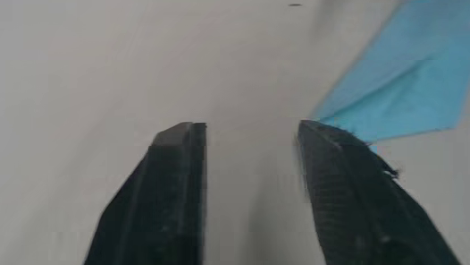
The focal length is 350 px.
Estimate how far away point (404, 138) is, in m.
0.168
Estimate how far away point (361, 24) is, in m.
0.218
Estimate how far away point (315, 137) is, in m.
0.087
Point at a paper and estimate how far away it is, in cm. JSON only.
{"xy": [416, 80], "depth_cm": 18.6}
